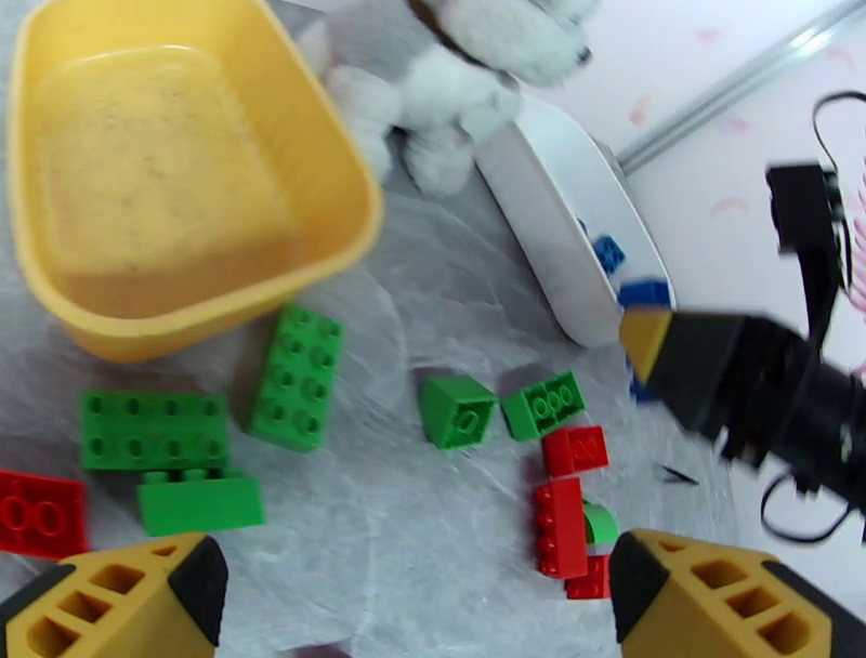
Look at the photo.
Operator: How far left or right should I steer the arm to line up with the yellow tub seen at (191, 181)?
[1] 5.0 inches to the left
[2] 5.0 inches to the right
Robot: 1
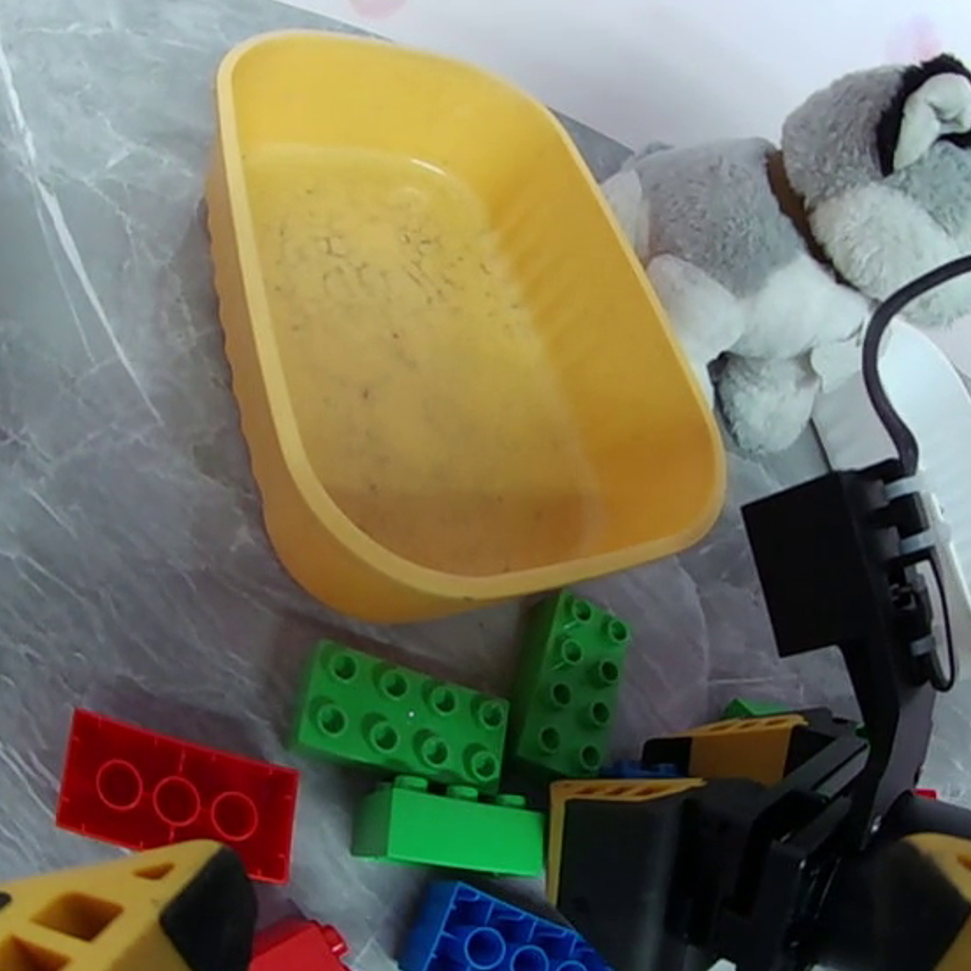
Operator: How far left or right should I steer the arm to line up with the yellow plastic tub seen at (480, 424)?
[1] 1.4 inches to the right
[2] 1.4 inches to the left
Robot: 2
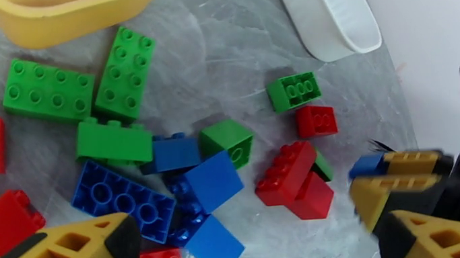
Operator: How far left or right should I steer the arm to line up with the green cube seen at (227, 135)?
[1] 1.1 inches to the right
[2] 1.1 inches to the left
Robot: 2
